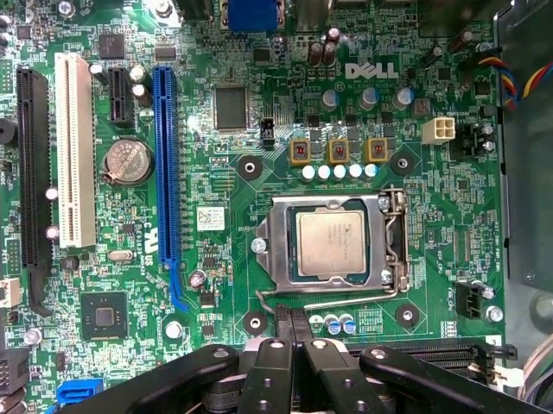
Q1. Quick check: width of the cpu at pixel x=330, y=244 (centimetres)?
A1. A grasp on the cpu at pixel x=330, y=244 requires a jaw opening of about 3 cm.

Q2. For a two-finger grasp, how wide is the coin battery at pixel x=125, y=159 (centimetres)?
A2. Width-wise, the coin battery at pixel x=125, y=159 comes in at 2 cm.

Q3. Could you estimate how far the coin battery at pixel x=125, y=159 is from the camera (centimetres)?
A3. From where the picture was taken, the coin battery at pixel x=125, y=159 is about 16 cm away.

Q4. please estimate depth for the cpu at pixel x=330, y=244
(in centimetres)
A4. From where the picture was taken, the cpu at pixel x=330, y=244 is about 16 cm away.

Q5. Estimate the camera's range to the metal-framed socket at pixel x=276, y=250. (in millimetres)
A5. The distance from the camera to the metal-framed socket at pixel x=276, y=250 is 164 mm.

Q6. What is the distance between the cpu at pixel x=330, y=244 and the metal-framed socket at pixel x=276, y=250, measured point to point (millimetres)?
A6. The distance of the cpu at pixel x=330, y=244 from the metal-framed socket at pixel x=276, y=250 is about 26 mm.

